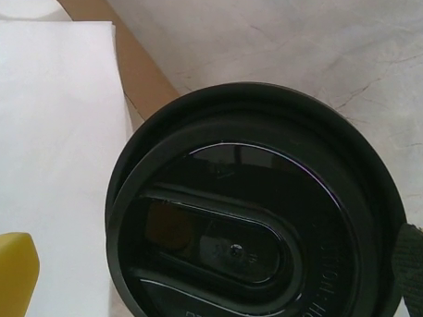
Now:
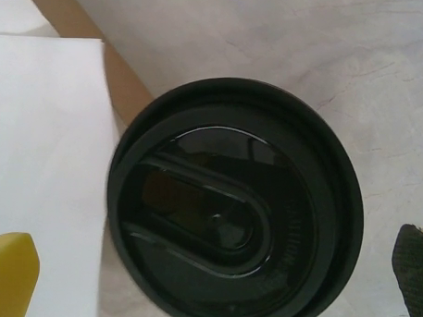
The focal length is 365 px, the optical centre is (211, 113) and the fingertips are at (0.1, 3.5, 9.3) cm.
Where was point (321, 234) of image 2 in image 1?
[360, 255]
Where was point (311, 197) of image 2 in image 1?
[345, 209]
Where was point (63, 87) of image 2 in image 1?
[76, 74]
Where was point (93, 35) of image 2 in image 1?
[106, 19]
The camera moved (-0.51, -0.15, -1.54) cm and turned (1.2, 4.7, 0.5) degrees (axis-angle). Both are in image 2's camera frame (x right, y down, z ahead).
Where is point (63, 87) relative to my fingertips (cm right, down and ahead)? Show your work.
Match in image 1: (76, 74)
Lens distortion: small
With the camera's turn undone = (76, 74) rotated by (-1.2, -4.7, -0.5) degrees = (41, 82)
Disparity in x = 41 − 63 = -22 px
Pixels from centre = 41 − 211 = -170 px
Depth = (focal length × move right − pixels from centre × move ahead) ÷ disparity = (365 × (-0.51) − (-170) × (-1.54)) ÷ (-22) = (-186.15 − 261.8) ÷ (-22) = -447.95 ÷ (-22) = 20.4 cm
Right of the camera = (x − centre x) × depth ÷ focal length = (63 − 211) × 20.4 ÷ 365 = -8.3 cm
Down from the camera = (y − centre y) × depth ÷ focal length = (87 − 113) × 20.4 ÷ 365 = -1.5 cm
From the fingertips = (right, down, depth) − fingertips = (-8.3, -1.5, 20.4) − (0.1, 3.5, 9.3) = (-8.4, -5.0, 11.1) cm
Would the fingertips close on that exact spot? no
